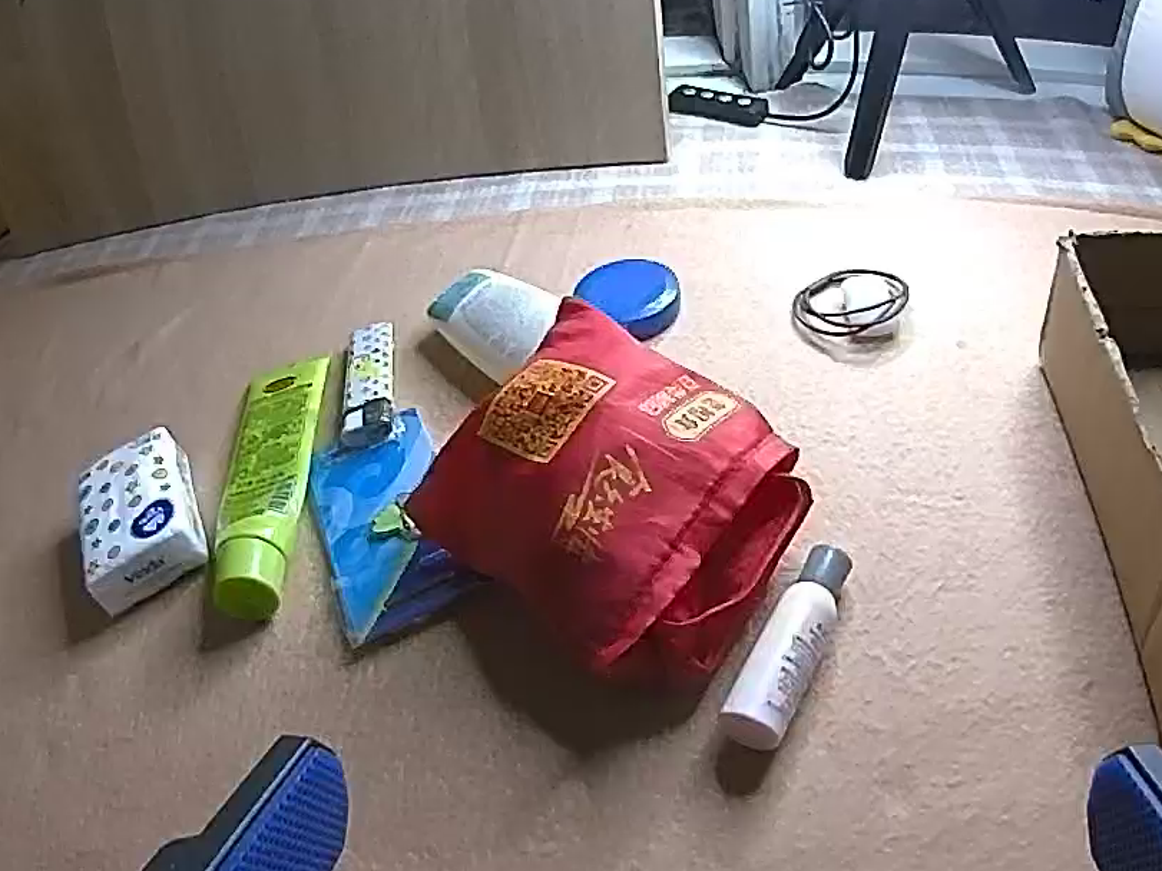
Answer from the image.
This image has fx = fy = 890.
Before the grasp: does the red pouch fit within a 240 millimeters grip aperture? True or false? true
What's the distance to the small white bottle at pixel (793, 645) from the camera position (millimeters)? 266
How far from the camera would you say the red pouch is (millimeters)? 269
